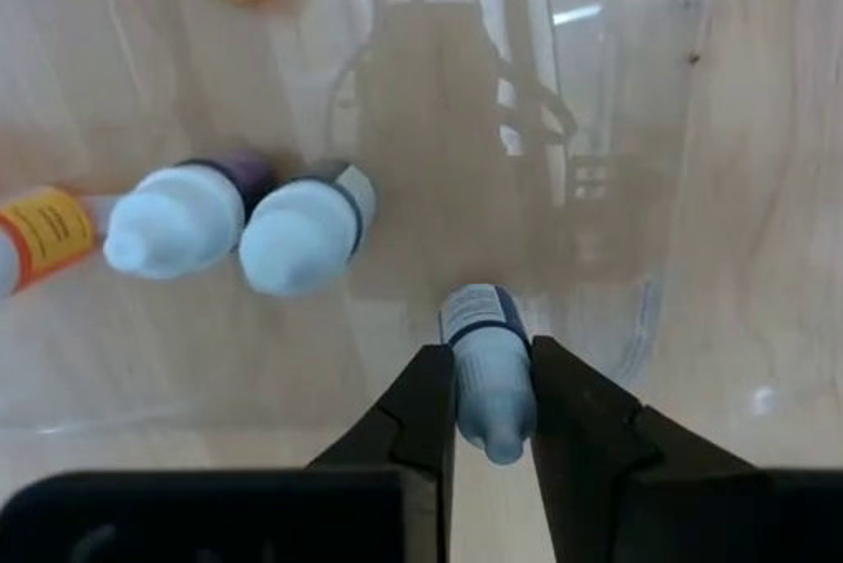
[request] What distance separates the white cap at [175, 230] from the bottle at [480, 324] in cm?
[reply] 5.8 centimeters
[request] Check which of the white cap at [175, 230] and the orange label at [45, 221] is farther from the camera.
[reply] the orange label
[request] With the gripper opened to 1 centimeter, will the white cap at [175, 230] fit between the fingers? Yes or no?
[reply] no
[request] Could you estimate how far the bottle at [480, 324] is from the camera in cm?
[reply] 10.6 centimeters
